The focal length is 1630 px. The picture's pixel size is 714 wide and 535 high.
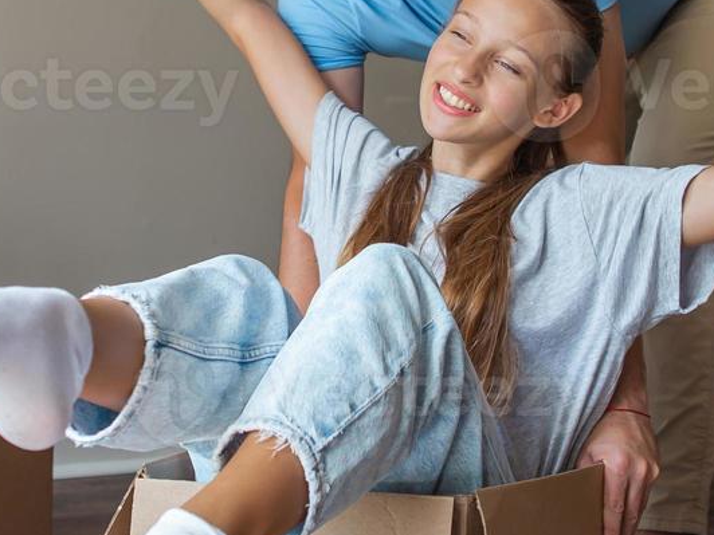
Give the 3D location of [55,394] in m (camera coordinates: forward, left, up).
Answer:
(1.14, 0.21, -0.09)

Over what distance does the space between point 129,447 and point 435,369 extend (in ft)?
0.80

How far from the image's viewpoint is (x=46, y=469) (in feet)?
6.41

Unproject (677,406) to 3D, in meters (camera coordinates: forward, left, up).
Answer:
(1.93, -0.37, -0.16)

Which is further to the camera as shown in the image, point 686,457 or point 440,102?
point 686,457

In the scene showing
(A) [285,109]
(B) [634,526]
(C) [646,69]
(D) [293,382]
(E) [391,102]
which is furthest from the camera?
(E) [391,102]

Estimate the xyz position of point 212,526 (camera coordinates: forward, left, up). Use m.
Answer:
(1.07, 0.09, -0.17)

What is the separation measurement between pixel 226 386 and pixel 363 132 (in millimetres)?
421

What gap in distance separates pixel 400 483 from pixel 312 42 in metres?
0.72

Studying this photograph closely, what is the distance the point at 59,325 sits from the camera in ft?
3.77

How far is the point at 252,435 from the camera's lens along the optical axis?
45.5 inches

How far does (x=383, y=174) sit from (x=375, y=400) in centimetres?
47

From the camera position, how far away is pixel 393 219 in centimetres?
156

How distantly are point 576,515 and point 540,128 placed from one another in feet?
1.35

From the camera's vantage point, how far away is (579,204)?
58.8 inches

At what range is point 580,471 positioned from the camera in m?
1.39

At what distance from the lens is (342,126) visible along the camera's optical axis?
166 cm

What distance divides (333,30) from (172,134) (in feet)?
2.64

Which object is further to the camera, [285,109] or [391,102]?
[391,102]

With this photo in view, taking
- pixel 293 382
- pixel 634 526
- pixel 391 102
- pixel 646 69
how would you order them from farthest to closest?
pixel 391 102 → pixel 646 69 → pixel 634 526 → pixel 293 382

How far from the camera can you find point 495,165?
1596 millimetres

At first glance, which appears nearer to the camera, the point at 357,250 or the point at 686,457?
the point at 357,250

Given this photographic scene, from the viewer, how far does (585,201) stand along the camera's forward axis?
58.7 inches
